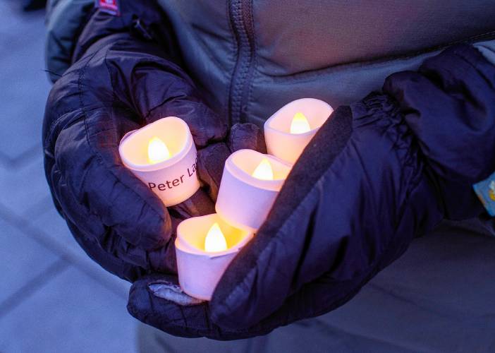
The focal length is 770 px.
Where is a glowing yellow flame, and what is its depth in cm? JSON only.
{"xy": [215, 240], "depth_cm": 36.5}
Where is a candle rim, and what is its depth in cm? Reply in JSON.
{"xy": [203, 253], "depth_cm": 34.5}
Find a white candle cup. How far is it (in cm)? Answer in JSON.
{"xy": [169, 169], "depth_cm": 36.9}
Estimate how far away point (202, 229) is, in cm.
38.0
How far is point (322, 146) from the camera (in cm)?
34.0
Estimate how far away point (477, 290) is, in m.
0.380
